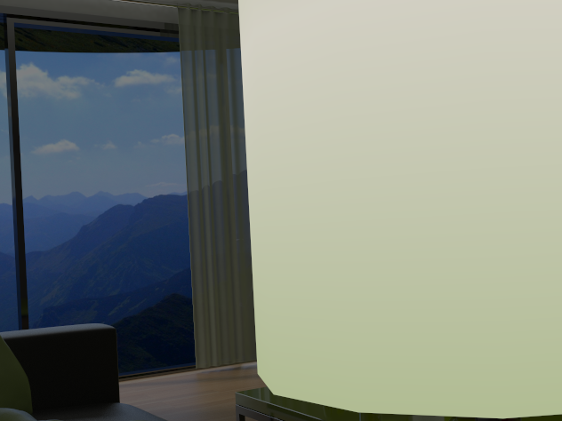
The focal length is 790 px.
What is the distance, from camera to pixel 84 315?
11308 mm

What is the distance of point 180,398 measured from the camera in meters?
4.67

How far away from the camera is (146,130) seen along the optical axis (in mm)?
11577

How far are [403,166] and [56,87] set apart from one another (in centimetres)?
1157

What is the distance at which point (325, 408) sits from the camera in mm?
2619

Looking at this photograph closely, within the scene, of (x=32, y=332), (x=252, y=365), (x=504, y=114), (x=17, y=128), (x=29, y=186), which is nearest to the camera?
(x=504, y=114)

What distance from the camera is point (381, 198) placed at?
14.5 inches

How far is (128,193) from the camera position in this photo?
1151cm

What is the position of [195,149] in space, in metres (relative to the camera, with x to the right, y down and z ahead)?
(-0.60, -0.43, 5.58)

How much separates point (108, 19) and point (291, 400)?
11.6 feet

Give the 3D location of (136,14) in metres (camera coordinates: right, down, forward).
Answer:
(-1.00, -1.36, 5.57)

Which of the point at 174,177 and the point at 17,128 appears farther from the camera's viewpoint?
the point at 174,177

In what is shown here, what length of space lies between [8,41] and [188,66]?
1.18 m

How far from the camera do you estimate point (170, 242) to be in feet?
37.9

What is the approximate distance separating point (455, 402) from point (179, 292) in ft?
37.2

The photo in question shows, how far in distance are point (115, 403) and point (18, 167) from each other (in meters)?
2.72

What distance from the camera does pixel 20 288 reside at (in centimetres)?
512

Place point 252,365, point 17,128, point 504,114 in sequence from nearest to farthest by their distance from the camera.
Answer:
point 504,114, point 17,128, point 252,365

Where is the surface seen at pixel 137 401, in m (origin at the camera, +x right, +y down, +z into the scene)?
(-0.84, 1.12, 4.64)

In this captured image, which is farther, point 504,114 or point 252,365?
point 252,365

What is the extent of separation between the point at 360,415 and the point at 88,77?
9808 millimetres

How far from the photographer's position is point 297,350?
0.41m

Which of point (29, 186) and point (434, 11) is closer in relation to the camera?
point (434, 11)
